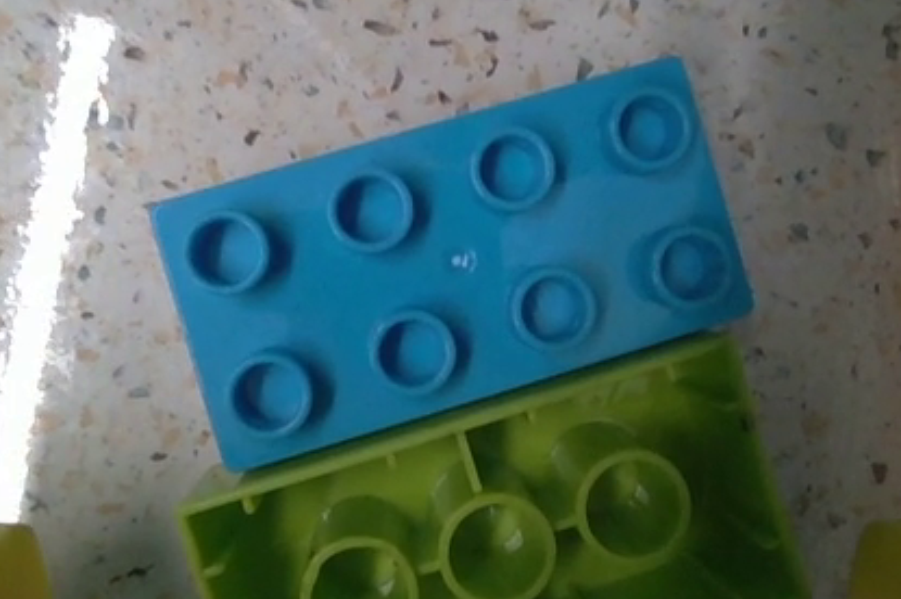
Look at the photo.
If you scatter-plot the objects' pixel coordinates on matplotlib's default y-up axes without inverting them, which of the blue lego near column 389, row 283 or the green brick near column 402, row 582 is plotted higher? the green brick
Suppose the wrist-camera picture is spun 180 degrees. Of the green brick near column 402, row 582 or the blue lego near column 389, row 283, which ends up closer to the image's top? the green brick
